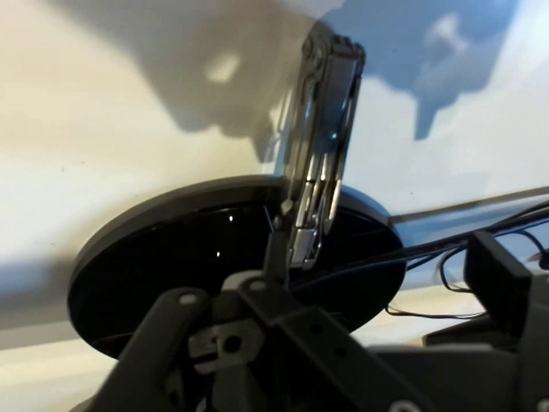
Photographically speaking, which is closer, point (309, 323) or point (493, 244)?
point (309, 323)

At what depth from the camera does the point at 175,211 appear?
19.9cm

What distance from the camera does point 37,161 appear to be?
18.2 centimetres

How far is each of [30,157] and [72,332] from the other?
145 mm

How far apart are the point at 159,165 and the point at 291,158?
2.47 inches

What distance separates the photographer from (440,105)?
195 mm

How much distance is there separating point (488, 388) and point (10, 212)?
0.670ft

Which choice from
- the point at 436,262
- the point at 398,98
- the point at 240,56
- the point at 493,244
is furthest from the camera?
the point at 436,262

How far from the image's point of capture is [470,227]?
0.271 meters

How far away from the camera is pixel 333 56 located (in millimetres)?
139

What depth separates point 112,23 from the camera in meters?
0.147

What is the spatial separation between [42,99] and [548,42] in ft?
0.694

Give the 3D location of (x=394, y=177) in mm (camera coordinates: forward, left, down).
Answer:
(225, -66, -15)

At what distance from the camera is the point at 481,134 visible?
212 millimetres

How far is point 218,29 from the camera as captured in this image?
0.154m

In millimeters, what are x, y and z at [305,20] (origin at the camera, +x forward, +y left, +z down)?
(156, -12, -69)

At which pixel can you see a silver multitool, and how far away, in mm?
[327, 125], 151 mm
